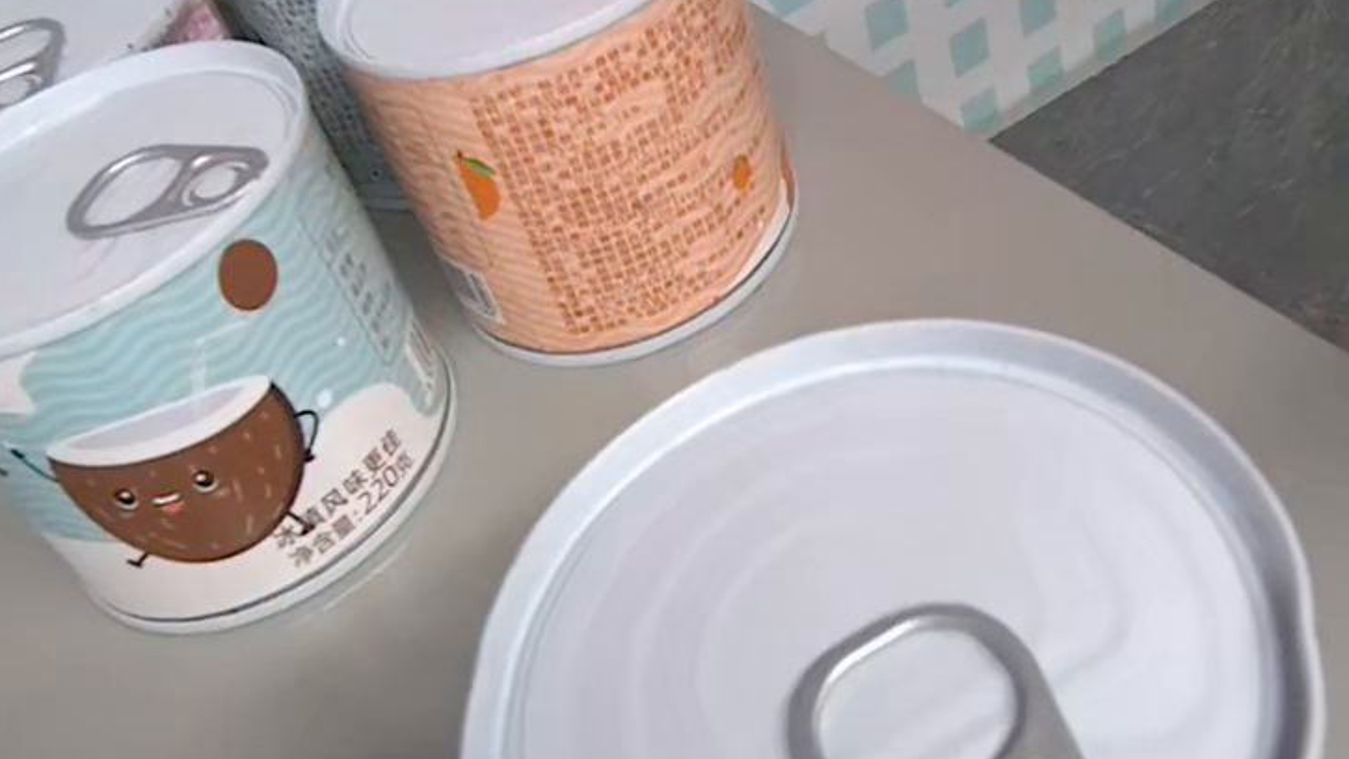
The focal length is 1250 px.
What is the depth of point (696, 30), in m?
0.212
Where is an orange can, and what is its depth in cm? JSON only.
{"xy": [540, 36], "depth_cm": 19.8}
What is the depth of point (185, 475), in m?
0.193
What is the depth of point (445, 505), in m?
0.223
